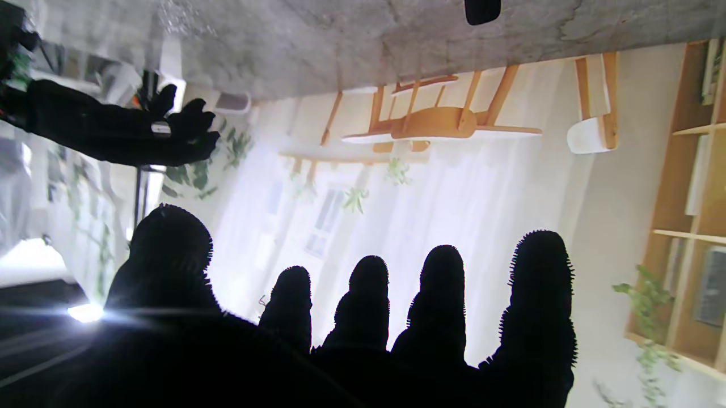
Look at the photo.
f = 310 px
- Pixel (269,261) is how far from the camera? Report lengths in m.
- About 0.769 metres from the camera.
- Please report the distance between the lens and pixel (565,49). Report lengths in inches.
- Maybe 15.8 inches.
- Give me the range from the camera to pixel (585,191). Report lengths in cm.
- 37.0 centimetres, roughly.
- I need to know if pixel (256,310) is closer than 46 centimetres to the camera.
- No
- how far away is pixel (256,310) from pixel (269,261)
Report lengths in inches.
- Approximately 4.7 inches.
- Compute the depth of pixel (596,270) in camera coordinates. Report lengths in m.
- That's 0.344 metres.
